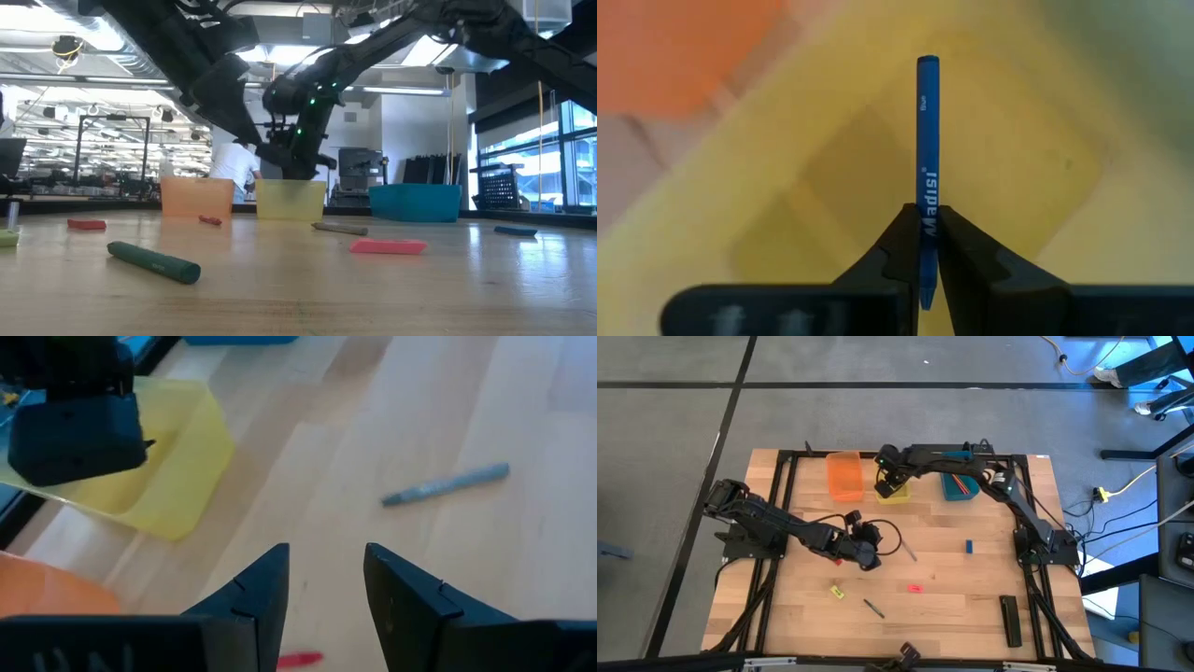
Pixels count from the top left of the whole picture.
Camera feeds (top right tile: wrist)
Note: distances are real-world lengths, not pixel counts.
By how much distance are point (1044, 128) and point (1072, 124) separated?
1.3 cm

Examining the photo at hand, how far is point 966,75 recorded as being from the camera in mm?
141

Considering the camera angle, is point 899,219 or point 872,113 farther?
point 872,113

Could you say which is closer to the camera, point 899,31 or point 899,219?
point 899,219

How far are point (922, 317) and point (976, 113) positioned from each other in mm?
95

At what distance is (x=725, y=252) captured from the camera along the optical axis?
0.442ft

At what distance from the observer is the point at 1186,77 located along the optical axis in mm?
146

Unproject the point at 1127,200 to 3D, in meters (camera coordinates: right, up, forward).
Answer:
(0.109, -0.016, 0.140)

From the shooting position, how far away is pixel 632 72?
0.138m

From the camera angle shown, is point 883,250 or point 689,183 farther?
point 689,183

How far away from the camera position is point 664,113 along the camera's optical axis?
0.138m

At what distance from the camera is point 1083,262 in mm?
138

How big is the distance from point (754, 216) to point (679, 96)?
0.215 feet

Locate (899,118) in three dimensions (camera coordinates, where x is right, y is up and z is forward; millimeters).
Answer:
(2, 23, 139)

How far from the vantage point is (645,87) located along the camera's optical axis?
0.453 ft

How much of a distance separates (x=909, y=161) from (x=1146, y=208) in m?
0.114

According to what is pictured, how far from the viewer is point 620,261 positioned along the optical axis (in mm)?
134
